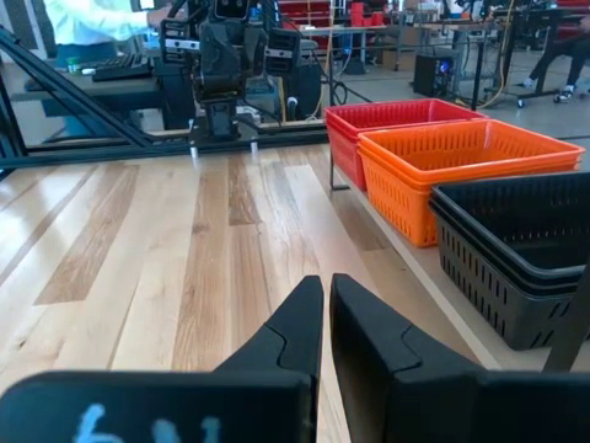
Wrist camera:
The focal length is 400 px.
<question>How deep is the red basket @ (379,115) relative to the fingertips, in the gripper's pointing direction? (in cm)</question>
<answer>42.5 centimetres</answer>
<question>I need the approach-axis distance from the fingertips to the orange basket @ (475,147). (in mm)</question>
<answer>350 millimetres</answer>
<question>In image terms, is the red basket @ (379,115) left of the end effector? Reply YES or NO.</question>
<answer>NO</answer>
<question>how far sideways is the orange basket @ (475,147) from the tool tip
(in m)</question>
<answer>0.200 metres right</answer>
